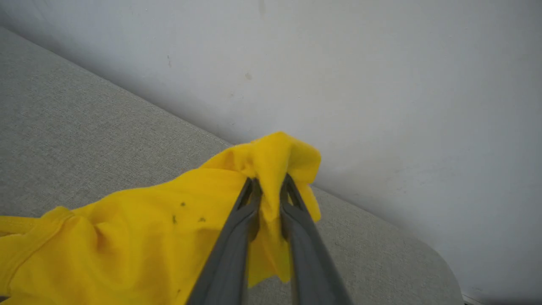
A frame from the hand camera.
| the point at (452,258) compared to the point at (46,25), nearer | point at (46,25) |
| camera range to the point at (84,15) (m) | 0.30 |
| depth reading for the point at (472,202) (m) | 0.30 |
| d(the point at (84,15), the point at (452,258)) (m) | 0.82 |
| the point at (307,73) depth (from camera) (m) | 0.25 |
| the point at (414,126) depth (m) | 0.25 |
